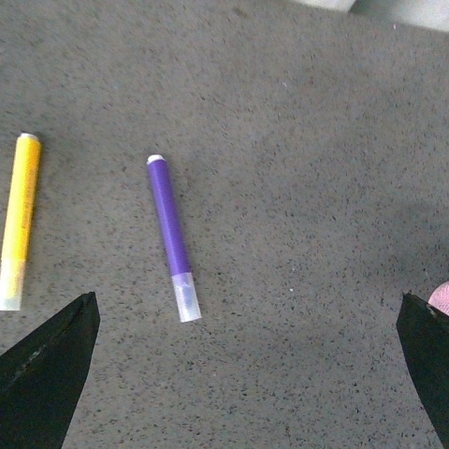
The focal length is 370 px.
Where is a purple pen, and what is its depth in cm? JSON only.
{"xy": [179, 266], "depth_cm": 27.5}
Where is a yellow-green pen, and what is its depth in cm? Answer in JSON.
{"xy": [15, 250], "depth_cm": 25.7}
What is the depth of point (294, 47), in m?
0.364
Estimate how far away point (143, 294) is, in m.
0.275
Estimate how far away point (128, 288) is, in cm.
27.4
